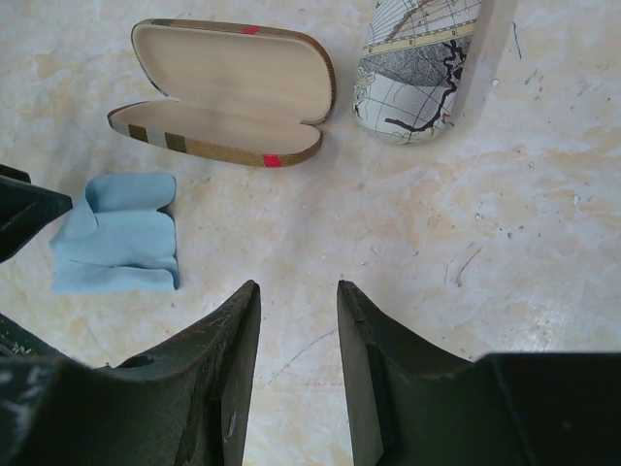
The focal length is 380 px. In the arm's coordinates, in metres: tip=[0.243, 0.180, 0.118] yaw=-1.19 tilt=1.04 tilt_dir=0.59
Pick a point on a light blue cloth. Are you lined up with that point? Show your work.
Light blue cloth: pixel (114, 245)
Going straight down, the gripper lands at: (358, 288)
Offset right in the image ≈ -0.210 m
Offset up in the image ≈ 0.035 m
Image right, in the arm's axes = (cos(yaw), sin(yaw)) = (cos(-1.19), sin(-1.19)) = (0.372, -0.928)
Image up, in the arm's axes = (-sin(yaw), cos(yaw)) = (0.928, 0.372)
Move = offset right × image right + offset up × image up = -0.210 × (0.372, -0.928) + 0.035 × (0.928, 0.372) = (-0.046, 0.208) m
Goal = tip + move = (0.243, 0.180) + (-0.046, 0.208) = (0.197, 0.388) m
Distance to move = √((-0.046)² + 0.208²) = 0.213 m
Lined up (within 0.02 m)? 0.213 ≥ 0.02, so no
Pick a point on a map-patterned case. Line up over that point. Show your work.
Map-patterned case: pixel (417, 44)
Going straight down, the gripper lands at: (358, 288)
Offset right in the image ≈ 0.044 m
Offset up in the image ≈ 0.135 m
Image right, in the arm's axes = (cos(yaw), sin(yaw)) = (cos(-1.19), sin(-1.19)) = (0.372, -0.928)
Image up, in the arm's axes = (-sin(yaw), cos(yaw)) = (0.928, 0.372)
Move = offset right × image right + offset up × image up = 0.044 × (0.372, -0.928) + 0.135 × (0.928, 0.372) = (0.142, 0.009) m
Goal = tip + move = (0.243, 0.180) + (0.142, 0.009) = (0.385, 0.189) m
Distance to move = √(0.142² + 0.009²) = 0.142 m
Lined up before the move (within 0.02 m)? 0.142 ≥ 0.02, so no
